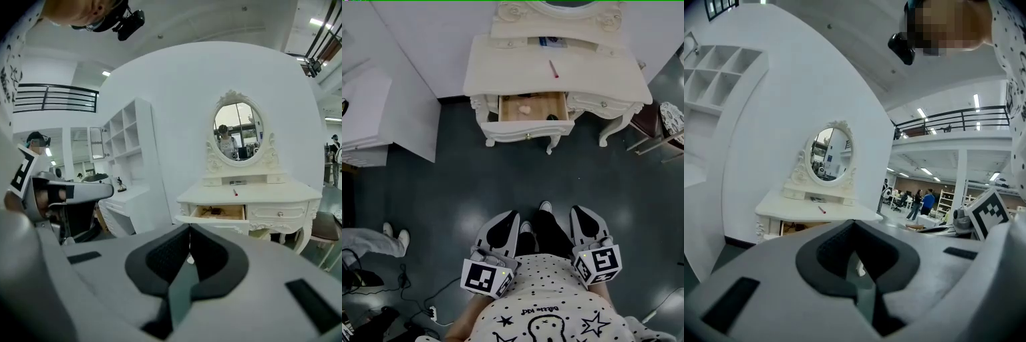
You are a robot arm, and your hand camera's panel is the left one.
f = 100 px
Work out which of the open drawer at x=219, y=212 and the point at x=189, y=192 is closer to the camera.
The open drawer at x=219, y=212

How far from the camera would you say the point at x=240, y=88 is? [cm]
64.8 cm

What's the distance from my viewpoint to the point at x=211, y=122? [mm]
855 mm

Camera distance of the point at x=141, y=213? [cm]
107.1 cm

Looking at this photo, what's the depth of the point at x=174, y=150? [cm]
120.4 cm

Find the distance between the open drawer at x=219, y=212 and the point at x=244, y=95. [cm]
103.8 cm

